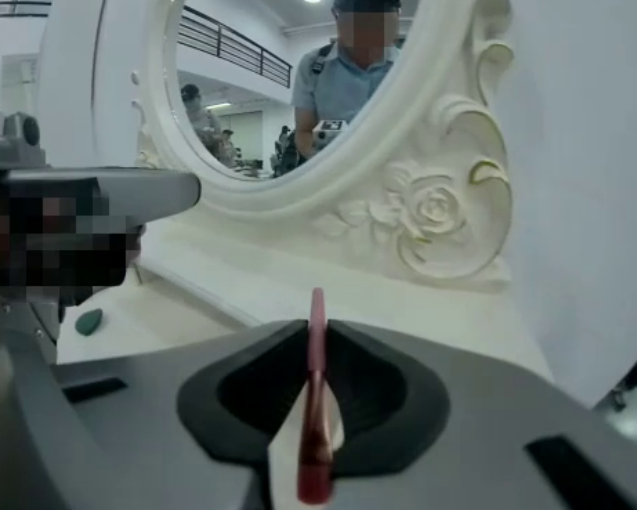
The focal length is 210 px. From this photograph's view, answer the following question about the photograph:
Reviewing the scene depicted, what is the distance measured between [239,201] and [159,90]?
282 millimetres

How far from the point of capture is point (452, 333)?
0.569 ft

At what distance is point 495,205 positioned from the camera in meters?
0.16

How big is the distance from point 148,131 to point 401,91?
1.392ft

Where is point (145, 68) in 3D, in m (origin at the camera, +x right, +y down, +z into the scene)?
(-0.324, -0.328, 0.215)

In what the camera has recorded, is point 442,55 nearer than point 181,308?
Yes

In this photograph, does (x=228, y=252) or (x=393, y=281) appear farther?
(x=228, y=252)

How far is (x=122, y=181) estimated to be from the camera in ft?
0.24

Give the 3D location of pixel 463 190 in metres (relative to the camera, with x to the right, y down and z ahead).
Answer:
(0.138, -0.056, 0.167)

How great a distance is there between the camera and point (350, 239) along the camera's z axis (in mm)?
238

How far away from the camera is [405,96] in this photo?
0.452ft

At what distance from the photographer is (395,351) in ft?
0.25

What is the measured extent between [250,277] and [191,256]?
10.7 cm

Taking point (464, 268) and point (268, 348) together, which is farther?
point (464, 268)

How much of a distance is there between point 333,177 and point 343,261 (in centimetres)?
10.6

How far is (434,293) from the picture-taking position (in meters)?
0.22

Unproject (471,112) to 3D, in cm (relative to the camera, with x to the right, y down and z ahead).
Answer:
(13.2, -11.4, 12.6)

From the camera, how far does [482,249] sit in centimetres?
18.1

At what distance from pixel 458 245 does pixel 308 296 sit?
162 millimetres

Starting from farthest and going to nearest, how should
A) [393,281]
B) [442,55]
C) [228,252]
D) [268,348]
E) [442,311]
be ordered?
[228,252] > [393,281] > [442,311] > [442,55] > [268,348]

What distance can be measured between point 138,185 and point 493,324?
30.3cm

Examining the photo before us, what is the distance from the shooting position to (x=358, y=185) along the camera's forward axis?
203mm

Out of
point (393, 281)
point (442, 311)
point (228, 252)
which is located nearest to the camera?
point (442, 311)
